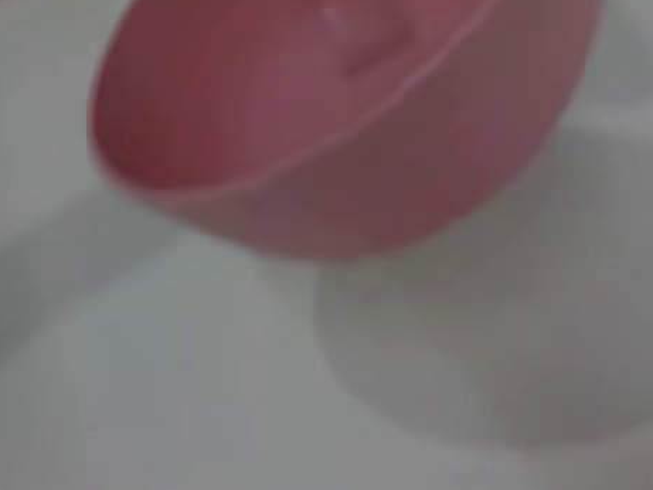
Prompt: Does the spot at pixel (92, 43) sit beyond the 0.23 m mark from the camera?
1: Yes
2: No
Response: 1

Prompt: Does the spot at pixel (183, 152) sit beyond the 0.12 m mark from the camera?
1: Yes
2: No
Response: 1

Prompt: Does the spot at pixel (131, 439) sit beyond the 0.5 m mark from the camera?
1: Yes
2: No
Response: 2

Prompt: Does the spot at pixel (64, 477) sit beyond the 0.1 m mark from the camera?
1: No
2: Yes
Response: 2

